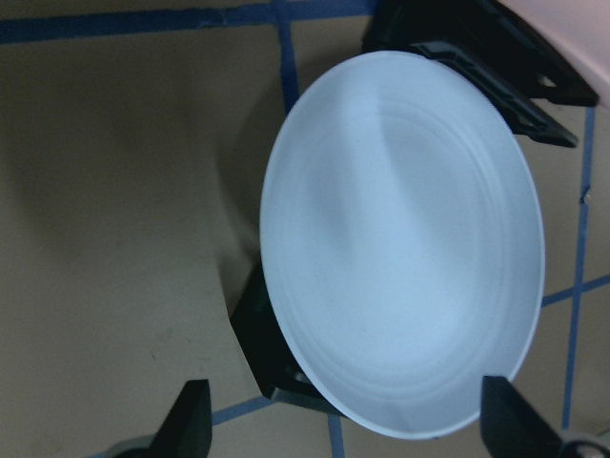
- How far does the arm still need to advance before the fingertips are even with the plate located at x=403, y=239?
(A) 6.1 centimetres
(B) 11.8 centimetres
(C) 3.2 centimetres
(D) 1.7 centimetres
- B
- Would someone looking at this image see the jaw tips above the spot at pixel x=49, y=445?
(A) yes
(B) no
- A
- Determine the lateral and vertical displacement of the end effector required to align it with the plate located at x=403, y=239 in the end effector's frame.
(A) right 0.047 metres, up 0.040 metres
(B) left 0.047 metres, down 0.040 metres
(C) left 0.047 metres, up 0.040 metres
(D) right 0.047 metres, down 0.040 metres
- A
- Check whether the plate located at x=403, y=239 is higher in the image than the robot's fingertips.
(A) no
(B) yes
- B
